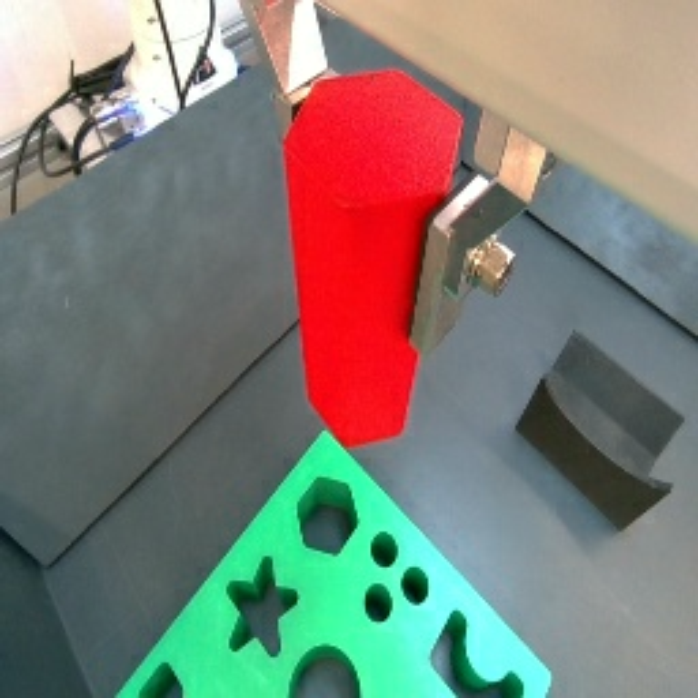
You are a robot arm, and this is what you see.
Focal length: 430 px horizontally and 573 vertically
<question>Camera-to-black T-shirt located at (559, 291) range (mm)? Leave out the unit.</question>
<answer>No black T-shirt in view</answer>
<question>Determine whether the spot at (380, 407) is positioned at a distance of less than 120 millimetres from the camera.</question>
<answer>No</answer>
